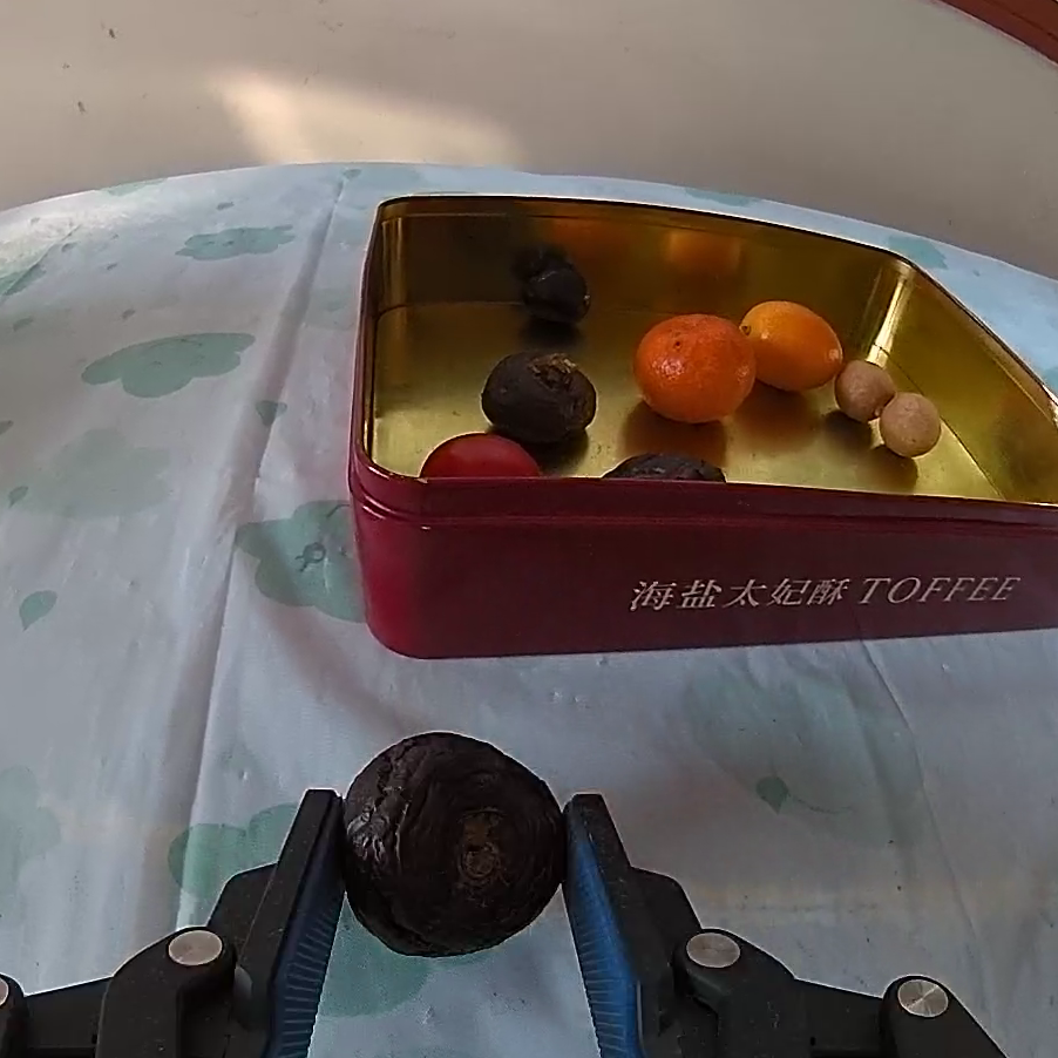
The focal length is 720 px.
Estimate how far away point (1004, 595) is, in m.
0.16
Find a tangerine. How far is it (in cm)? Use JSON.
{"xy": [691, 360], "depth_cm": 20.6}
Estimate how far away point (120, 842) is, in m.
0.14
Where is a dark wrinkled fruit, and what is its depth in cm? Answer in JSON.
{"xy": [449, 832], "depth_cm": 10.5}
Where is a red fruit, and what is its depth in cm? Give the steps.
Position in the image: (476, 455)
Edge pixels: (428, 456), (530, 454)
Size in pixels = sqrt((530 - 428)^2 + (456 - 454)^2) = 102 px
Real size ≈ 2.5 cm
Depth = focal length * real size / size in pixels = 720 * 2.5 / 102 = 17.6 cm
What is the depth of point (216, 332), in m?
0.27
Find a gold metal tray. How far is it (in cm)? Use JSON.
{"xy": [443, 313], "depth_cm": 27.3}
